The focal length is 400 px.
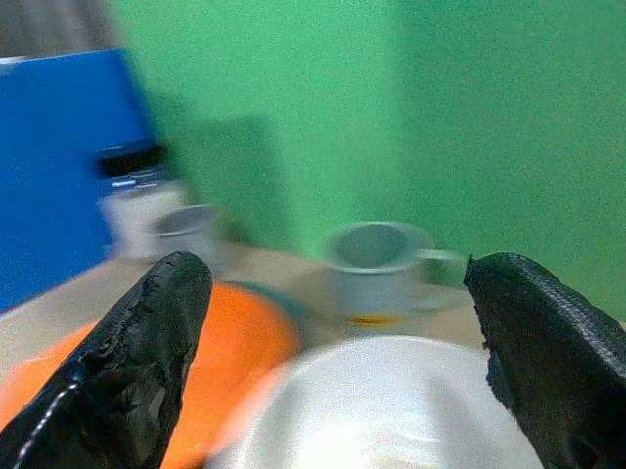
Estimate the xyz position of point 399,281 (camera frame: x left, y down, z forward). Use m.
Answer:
(-0.069, 0.039, 0.307)

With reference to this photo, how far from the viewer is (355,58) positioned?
0.353 meters

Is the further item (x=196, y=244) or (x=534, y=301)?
(x=196, y=244)

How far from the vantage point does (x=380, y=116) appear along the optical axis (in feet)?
1.192

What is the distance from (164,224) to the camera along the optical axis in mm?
505

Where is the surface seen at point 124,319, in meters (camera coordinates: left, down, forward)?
(0.032, 0.015, 0.069)

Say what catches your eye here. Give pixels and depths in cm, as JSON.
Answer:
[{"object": "white bowl", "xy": [381, 406], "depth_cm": 25.6}]

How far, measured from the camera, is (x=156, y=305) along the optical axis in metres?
0.075

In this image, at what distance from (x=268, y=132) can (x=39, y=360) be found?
30.5 cm

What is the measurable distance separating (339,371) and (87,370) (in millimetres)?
213

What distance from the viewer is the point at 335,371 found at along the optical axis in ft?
0.838

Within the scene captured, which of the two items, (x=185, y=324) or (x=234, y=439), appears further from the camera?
(x=234, y=439)

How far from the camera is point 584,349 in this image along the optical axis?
6.4 cm

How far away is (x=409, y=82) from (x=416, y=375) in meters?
0.232

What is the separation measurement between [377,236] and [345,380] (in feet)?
0.495

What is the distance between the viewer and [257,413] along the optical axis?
0.755ft

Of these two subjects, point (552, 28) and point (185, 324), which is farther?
point (552, 28)

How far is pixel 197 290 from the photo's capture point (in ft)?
0.299
